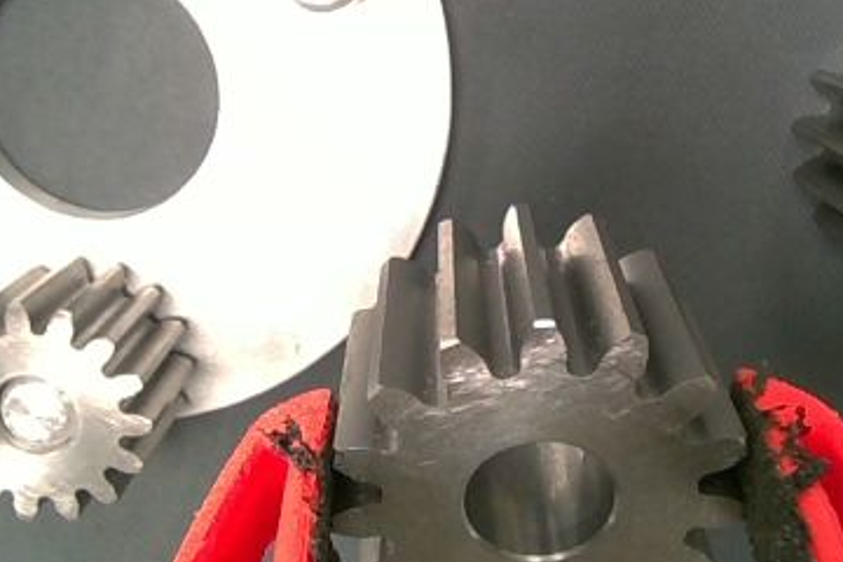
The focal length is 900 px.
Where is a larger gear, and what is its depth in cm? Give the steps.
Pixel: (539, 420)
Opposite edges: (339, 413), (743, 441)
Apparent span = √((743 - 339)² + (441 - 413)²) = 405 px
True span ≈ 3.8 cm
Distance = focal length × true span / apparent span = 900 × 3.8 / 405 = 8.4 cm
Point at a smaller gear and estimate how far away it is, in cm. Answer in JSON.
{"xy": [55, 385], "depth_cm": 15.8}
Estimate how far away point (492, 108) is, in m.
0.180
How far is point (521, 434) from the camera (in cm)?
8.3
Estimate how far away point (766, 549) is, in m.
0.083
